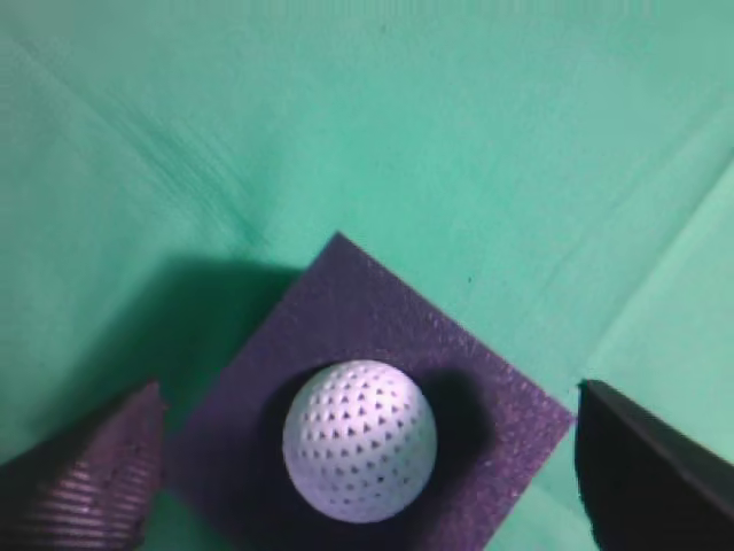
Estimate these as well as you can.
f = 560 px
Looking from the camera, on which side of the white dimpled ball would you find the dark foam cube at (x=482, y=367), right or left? right
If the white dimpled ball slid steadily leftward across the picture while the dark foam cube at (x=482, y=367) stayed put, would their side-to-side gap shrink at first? no
